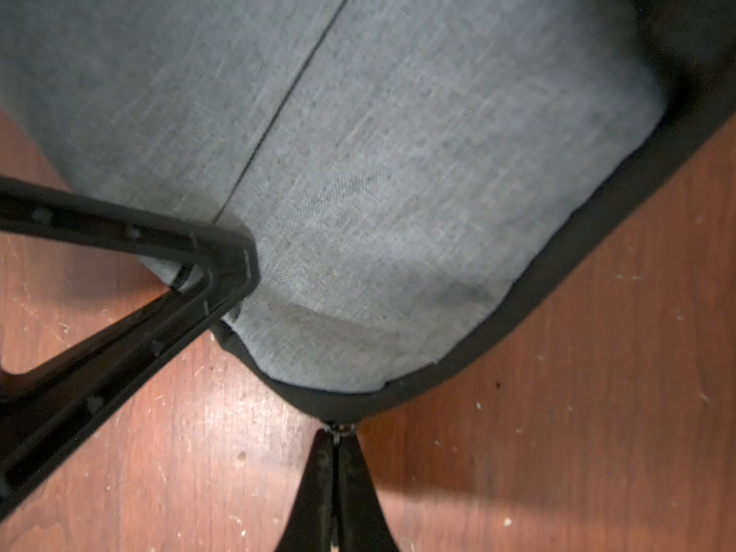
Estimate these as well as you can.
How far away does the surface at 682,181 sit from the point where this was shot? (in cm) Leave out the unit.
9.1
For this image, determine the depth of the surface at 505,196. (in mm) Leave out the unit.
82
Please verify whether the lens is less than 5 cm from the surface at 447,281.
nope
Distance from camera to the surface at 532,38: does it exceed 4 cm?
yep
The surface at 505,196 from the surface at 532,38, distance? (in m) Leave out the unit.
0.033
